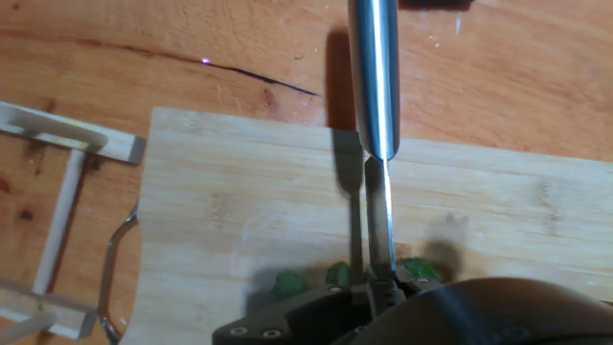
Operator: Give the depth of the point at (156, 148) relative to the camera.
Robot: about 11.8in
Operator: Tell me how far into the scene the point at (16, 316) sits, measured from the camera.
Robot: about 11.5in
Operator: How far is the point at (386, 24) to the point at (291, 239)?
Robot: about 6.3in
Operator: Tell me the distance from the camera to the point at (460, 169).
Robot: about 11.7in
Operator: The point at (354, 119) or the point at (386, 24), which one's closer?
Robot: the point at (386, 24)
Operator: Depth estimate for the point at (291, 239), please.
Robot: about 11.6in
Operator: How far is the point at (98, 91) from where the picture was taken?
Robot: about 12.7in
